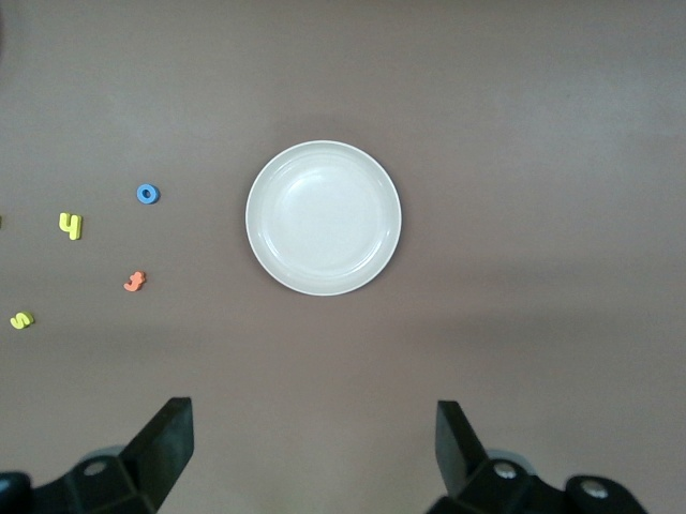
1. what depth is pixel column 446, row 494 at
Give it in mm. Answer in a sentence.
The distance between the lens and pixel column 446, row 494 is 623 mm.
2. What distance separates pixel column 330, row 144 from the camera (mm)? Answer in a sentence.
Pixel column 330, row 144 lies at roughly 513 mm from the camera.
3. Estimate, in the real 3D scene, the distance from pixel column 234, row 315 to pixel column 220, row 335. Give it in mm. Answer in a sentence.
Between pixel column 234, row 315 and pixel column 220, row 335, the distance is 37 mm.
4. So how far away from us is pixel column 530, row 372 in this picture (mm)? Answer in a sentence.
From the lens, pixel column 530, row 372 is about 591 mm away.
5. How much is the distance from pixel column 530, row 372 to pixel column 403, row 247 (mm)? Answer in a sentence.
Pixel column 403, row 247 lies at a distance from pixel column 530, row 372 of about 259 mm.
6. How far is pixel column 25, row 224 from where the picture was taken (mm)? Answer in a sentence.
The camera's distance to pixel column 25, row 224 comes out to 551 mm.
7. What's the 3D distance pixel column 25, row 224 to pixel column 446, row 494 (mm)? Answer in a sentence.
Taking depth into account, pixel column 25, row 224 and pixel column 446, row 494 are 712 mm apart.
